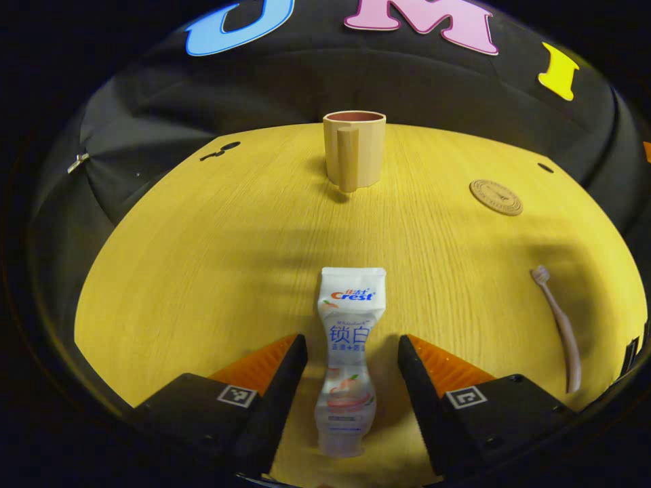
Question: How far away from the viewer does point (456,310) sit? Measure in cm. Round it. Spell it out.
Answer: fifteen centimetres

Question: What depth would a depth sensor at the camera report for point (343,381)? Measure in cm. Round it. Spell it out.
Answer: ten centimetres

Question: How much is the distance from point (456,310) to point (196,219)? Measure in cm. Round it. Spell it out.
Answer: thirty-three centimetres

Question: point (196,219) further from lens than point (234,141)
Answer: no

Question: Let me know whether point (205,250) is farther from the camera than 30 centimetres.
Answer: no

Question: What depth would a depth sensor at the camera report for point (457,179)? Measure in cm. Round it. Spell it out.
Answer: twenty-eight centimetres

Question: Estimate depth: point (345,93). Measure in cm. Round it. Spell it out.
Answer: forty centimetres

